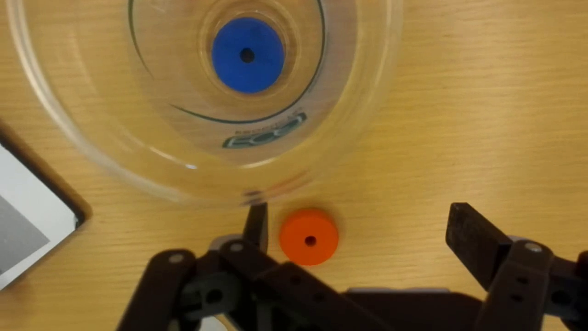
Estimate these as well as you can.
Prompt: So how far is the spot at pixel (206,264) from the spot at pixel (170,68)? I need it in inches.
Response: Around 4.8 in.

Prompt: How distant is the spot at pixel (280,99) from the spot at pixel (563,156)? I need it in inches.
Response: Around 7.0 in.

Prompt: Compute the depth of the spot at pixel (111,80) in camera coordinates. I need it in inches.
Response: Around 7.4 in.

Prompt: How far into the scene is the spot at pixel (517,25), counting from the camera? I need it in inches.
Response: Around 7.3 in.

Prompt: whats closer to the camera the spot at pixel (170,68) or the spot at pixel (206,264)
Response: The spot at pixel (206,264).

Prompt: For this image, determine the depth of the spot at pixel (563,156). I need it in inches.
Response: Around 8.2 in.

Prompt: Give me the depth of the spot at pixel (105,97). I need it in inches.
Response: Around 7.5 in.

